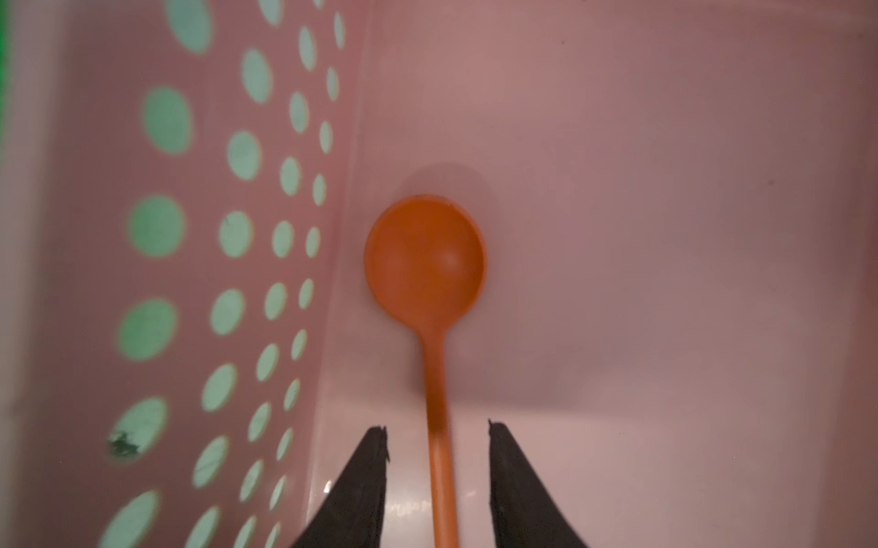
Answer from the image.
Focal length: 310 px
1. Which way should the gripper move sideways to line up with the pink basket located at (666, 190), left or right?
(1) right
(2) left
1
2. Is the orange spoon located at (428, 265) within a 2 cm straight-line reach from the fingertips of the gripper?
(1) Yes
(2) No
2
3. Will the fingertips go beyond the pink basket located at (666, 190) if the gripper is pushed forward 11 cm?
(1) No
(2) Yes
2
